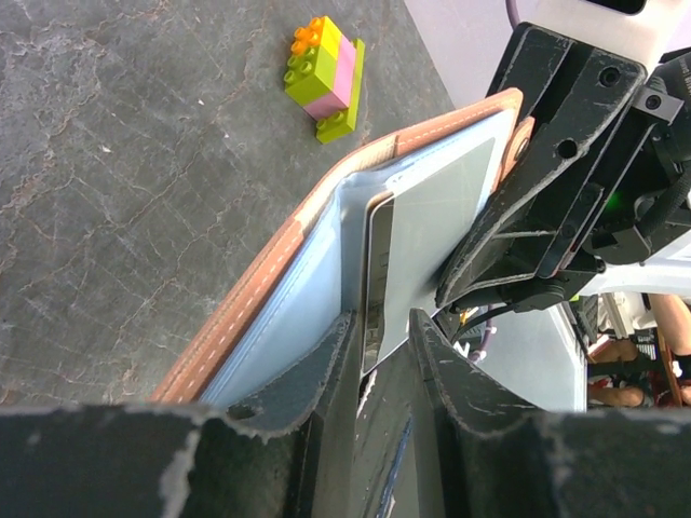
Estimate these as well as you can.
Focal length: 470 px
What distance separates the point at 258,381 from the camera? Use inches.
The depth is 4.6in.

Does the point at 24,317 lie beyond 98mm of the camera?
Yes

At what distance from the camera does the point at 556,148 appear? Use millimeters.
Estimated at 179mm.

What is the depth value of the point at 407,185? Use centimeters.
It's roughly 12.1cm from the lens.

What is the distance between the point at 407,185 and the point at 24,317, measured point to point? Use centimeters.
roughly 16.7cm

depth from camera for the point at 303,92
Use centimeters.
35.0cm or so.

